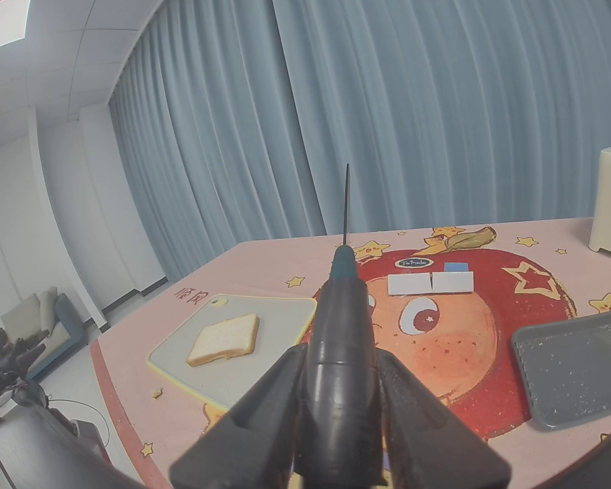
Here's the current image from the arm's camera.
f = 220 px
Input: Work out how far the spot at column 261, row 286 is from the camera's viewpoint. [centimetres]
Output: 44.7 centimetres
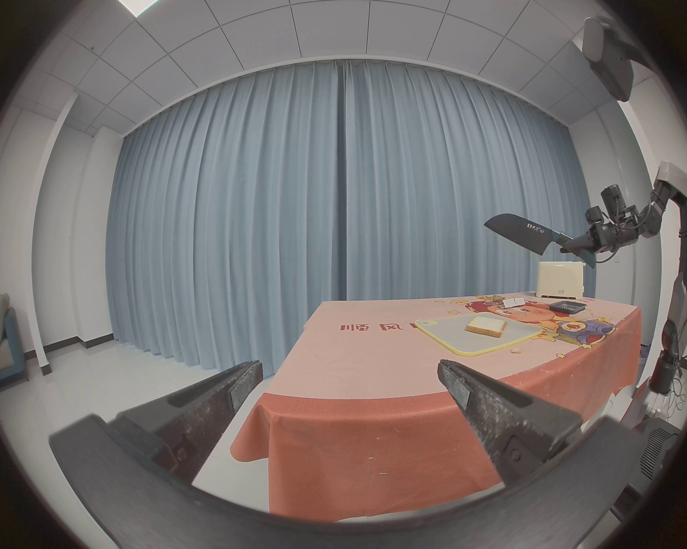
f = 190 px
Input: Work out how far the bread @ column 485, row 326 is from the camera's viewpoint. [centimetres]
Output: 32.4 centimetres
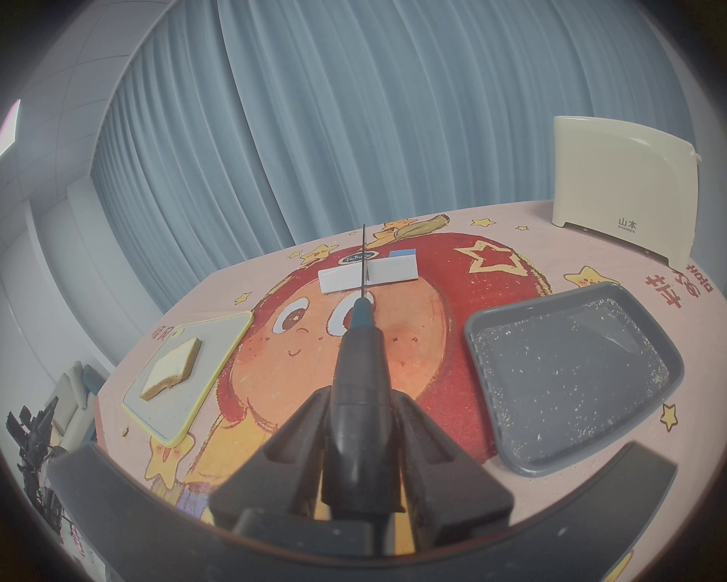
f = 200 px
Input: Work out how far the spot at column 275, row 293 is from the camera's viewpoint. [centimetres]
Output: 29.3 centimetres
